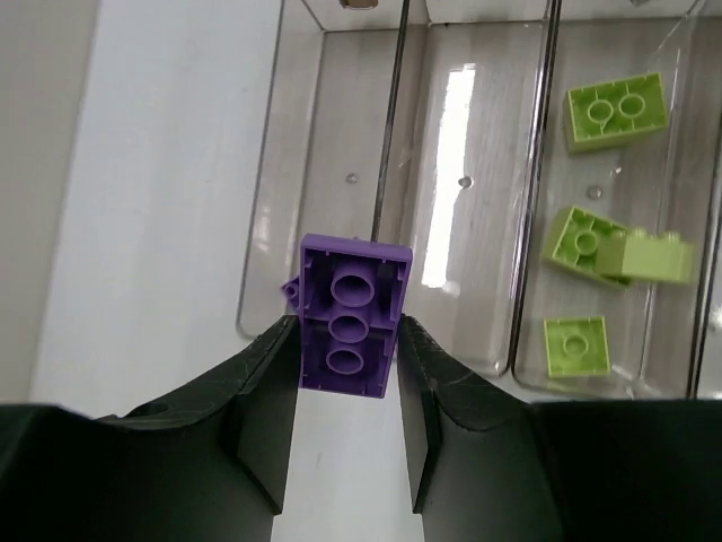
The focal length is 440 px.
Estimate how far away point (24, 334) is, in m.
0.367
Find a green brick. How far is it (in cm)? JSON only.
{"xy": [578, 350], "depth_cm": 24.4}
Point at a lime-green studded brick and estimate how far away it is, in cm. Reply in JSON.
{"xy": [613, 113], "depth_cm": 24.6}
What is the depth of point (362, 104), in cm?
31.2
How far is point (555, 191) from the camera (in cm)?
27.3
